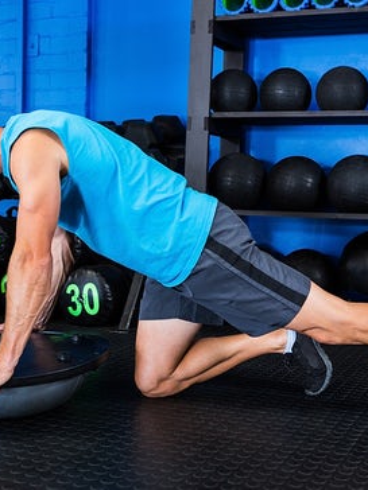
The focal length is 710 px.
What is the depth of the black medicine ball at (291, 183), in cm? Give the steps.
Edges: (266, 183), (324, 183)
Physical size ≈ 28.1 cm
Size in pixels = 324 − 266 = 58 px
Depth = focal length × physical size ÷ size in pixels = 710 × 28.1 ÷ 58 = 344.0 cm
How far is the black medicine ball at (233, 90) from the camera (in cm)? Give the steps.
Edges: (210, 90), (257, 90)
Physical size ≈ 23.1 cm
Size in pixels = 257 − 210 = 47 px
Depth = focal length × physical size ÷ size in pixels = 710 × 23.1 ÷ 47 = 349.0 cm
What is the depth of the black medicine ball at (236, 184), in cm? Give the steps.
Edges: (208, 179), (264, 179)
Physical size ≈ 27.8 cm
Size in pixels = 264 − 208 = 56 px
Depth = focal length × physical size ÷ size in pixels = 710 × 27.8 ÷ 56 = 352.5 cm
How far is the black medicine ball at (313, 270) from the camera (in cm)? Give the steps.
Edges: (286, 255), (335, 289)
Physical size ≈ 29.0 cm
Size in pixels = √((335 − 286)² + (289 − 255)²) = 60 px
Depth = focal length × physical size ÷ size in pixels = 710 × 29.0 ÷ 60 = 343.2 cm
